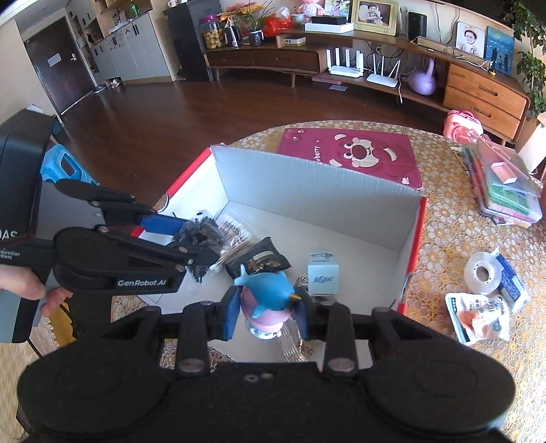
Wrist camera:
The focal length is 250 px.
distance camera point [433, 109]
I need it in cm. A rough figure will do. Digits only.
130
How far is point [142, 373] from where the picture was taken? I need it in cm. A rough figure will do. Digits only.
5
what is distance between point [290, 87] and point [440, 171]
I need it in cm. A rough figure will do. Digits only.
173
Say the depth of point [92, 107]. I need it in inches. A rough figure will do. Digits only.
118
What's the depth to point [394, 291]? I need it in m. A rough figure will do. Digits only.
0.22
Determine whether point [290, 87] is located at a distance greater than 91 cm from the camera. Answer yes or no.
Yes
